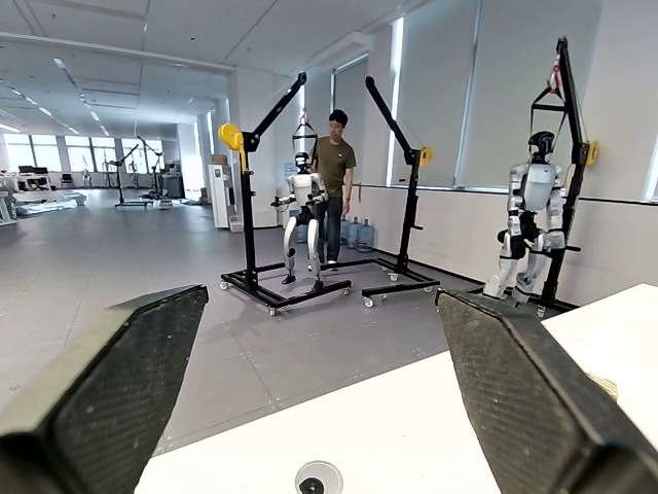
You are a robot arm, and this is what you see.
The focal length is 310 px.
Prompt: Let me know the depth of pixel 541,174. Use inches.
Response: Around 71.7 in.

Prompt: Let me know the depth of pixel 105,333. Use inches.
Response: Around 2.5 in.

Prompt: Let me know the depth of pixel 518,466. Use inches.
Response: Around 2.5 in.

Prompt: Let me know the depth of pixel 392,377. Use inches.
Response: Around 22.3 in.

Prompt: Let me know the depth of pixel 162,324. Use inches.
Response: Around 3.0 in.

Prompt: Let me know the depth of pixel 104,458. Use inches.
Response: Around 2.4 in.

